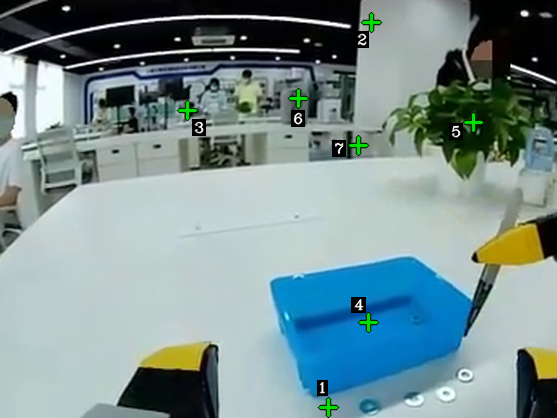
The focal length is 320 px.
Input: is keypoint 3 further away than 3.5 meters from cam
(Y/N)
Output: Y
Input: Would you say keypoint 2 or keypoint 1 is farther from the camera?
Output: The farther one is keypoint 2.
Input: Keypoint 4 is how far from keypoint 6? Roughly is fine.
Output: roughly 3.2 meters
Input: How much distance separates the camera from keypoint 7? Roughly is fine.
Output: Estimated at 3.4 meters.
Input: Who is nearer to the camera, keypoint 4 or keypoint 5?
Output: Keypoint 4 is nearer.
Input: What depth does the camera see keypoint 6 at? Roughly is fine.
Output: 3.2 meters.
